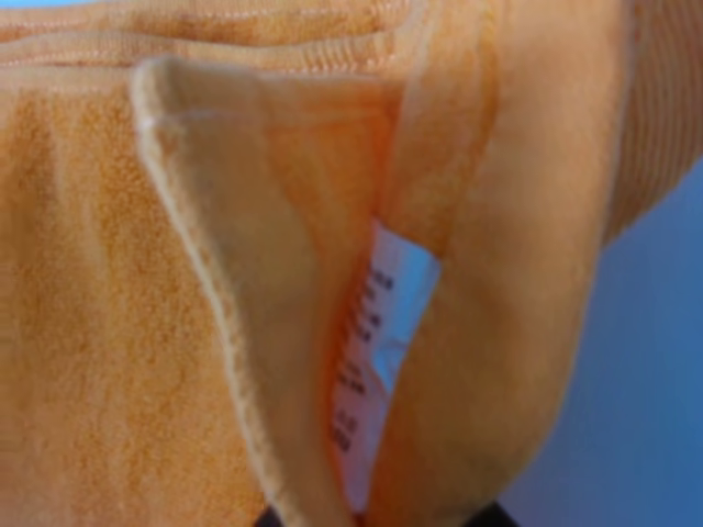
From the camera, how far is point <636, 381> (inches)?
~4.7 in
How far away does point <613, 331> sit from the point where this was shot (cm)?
~11.9 cm
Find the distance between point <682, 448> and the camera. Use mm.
~116 mm
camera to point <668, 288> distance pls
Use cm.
~11.5 cm
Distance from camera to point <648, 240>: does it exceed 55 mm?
Yes
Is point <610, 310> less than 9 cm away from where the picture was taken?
No
